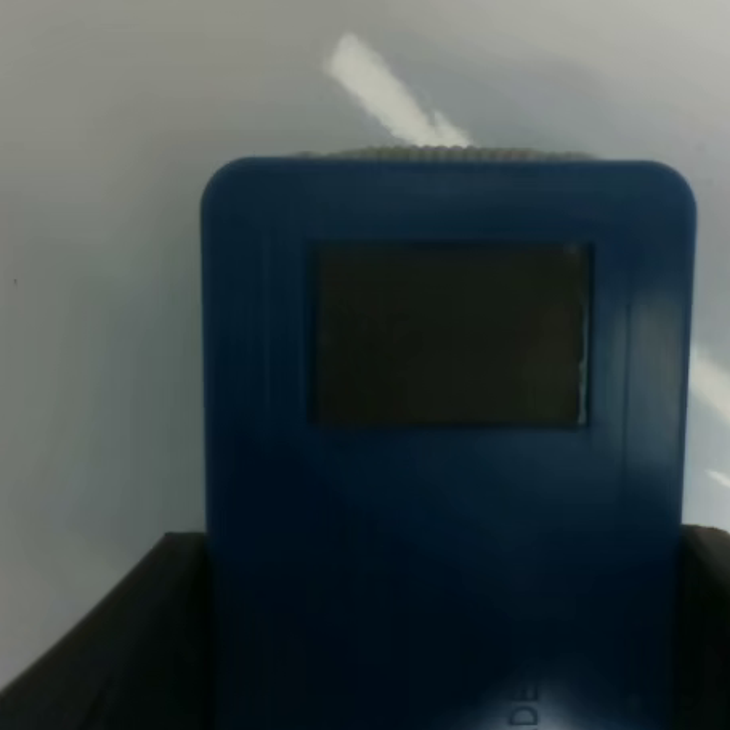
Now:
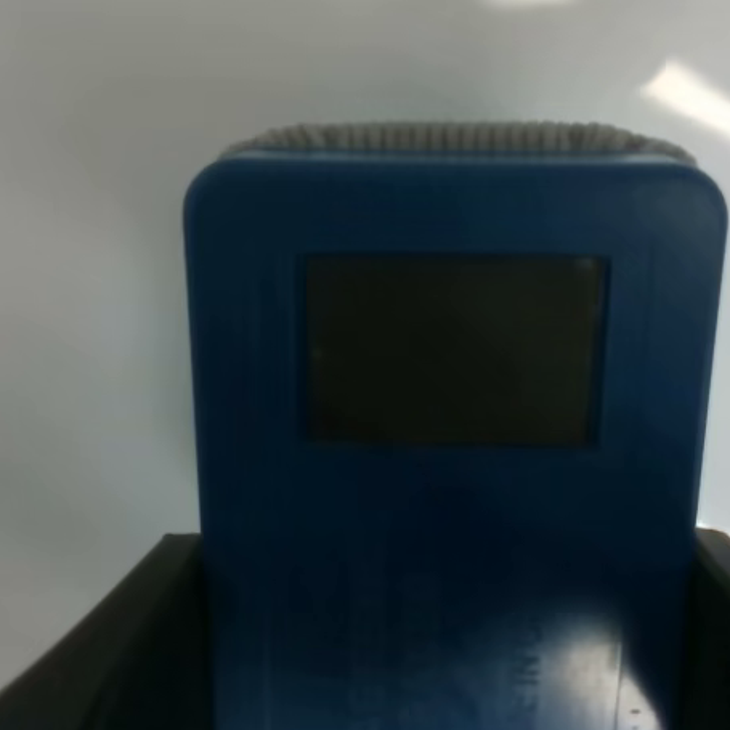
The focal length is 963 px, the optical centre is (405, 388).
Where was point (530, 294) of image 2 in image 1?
moved
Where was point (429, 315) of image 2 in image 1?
moved
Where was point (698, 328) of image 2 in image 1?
moved
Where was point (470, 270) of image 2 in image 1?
moved
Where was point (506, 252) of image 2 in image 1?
moved
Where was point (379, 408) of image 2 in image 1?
moved
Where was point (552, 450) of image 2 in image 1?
moved
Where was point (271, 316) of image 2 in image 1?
moved
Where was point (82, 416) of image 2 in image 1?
out of view
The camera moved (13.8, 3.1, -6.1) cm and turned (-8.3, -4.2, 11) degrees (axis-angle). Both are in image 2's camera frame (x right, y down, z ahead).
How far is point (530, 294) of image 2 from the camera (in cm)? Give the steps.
Same point in image 1: it moved, so can't triangulate
Estimated depth ≈ 10.1 cm
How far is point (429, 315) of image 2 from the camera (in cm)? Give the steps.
Same point in image 1: it moved, so can't triangulate
Estimated depth ≈ 10.1 cm
